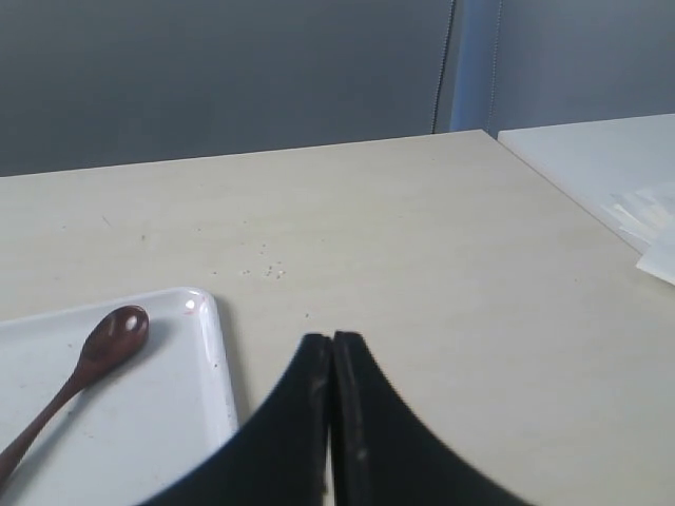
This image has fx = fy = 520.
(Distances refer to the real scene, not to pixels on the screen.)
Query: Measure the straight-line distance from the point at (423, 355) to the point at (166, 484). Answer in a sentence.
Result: The Euclidean distance from the point at (423, 355) to the point at (166, 484) measures 7.2 inches.
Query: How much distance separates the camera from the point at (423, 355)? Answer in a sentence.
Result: The camera sees the point at (423, 355) at a depth of 14.6 inches.
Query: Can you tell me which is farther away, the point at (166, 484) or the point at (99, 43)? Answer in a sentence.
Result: Between the point at (166, 484) and the point at (99, 43), the one lying at greater depth is the point at (99, 43).
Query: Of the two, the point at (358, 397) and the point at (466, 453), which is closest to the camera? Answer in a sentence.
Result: Checking the point at (358, 397) against the point at (466, 453), the one with less depth is the point at (358, 397).
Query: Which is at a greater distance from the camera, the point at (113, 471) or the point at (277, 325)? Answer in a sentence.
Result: Of the point at (113, 471) and the point at (277, 325), the one sitting further away is the point at (277, 325).
